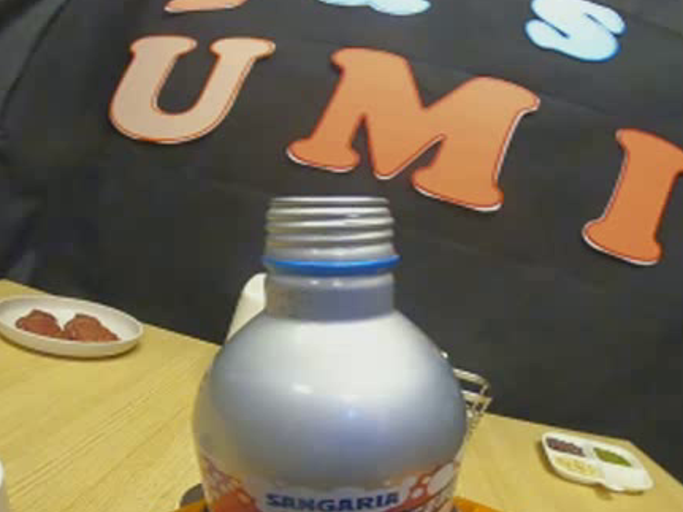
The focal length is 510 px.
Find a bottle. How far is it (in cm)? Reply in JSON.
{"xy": [333, 422], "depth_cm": 9.8}
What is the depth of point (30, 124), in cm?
90.0
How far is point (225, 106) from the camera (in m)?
0.86
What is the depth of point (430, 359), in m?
0.11
